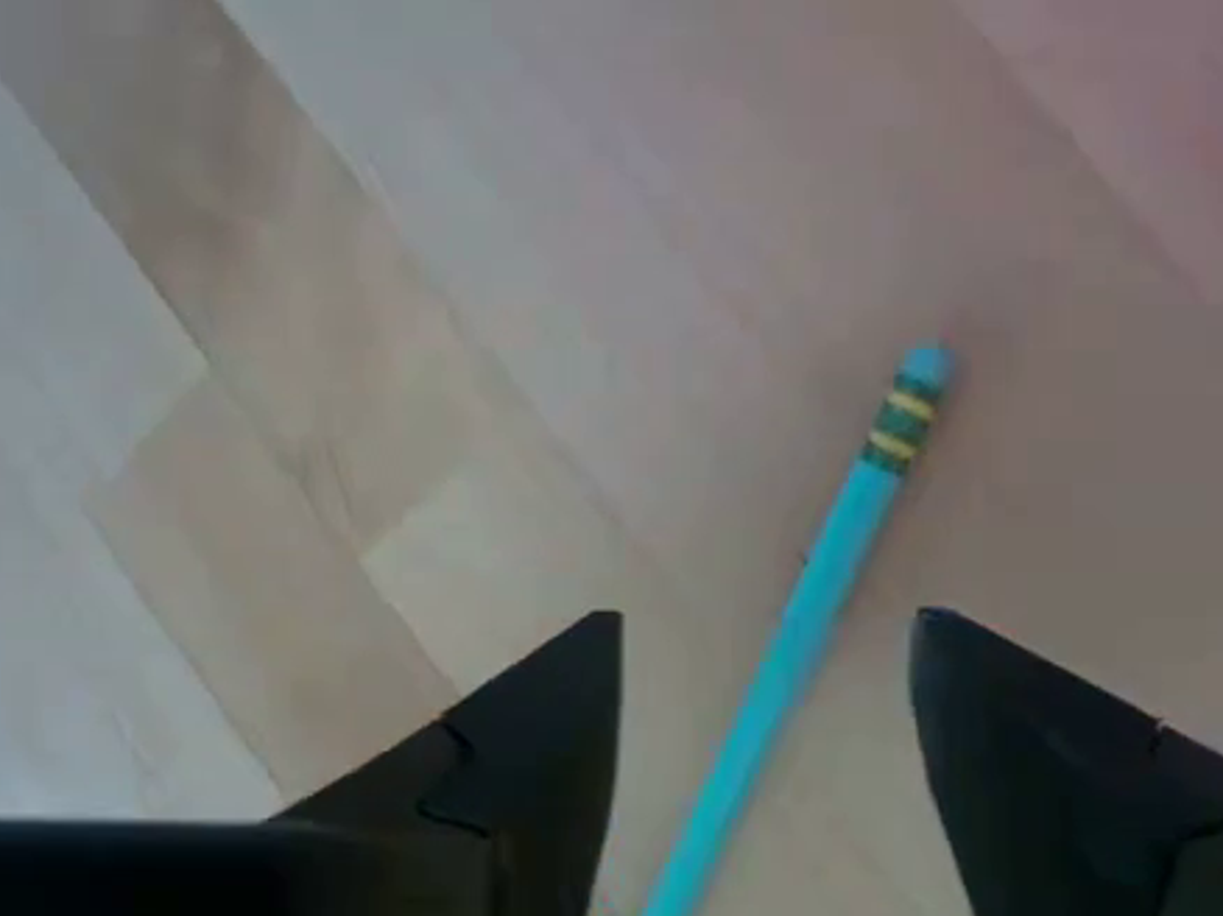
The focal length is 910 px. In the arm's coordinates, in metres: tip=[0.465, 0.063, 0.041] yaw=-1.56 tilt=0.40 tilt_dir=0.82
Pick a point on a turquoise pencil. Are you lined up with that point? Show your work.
Turquoise pencil: at (797, 621)
Where the gripper would land: (815, 601)
Offset right in the picture ≈ -0.003 m
Offset up in the picture ≈ -0.003 m
Picture right, in the arm's axes = (cos(yaw), sin(yaw)) = (cos(-1.56), sin(-1.56)) = (0.011, -1.000)
Picture up, in the arm's axes = (-sin(yaw), cos(yaw)) = (1.000, 0.011)
Move = offset right * picture right + offset up * picture up = -0.003 * (0.011, -1.000) + (-0.003) * (1.000, 0.011) = (-0.003, 0.003) m
Goal = tip + move = (0.465, 0.063) + (-0.003, 0.003) = (0.462, 0.066) m
Length of the move = sqrt((-0.003)^2 + 0.003^2) = 0.004 m
Lined up (within 0.02 m)? 0.004 < 0.02, so yes
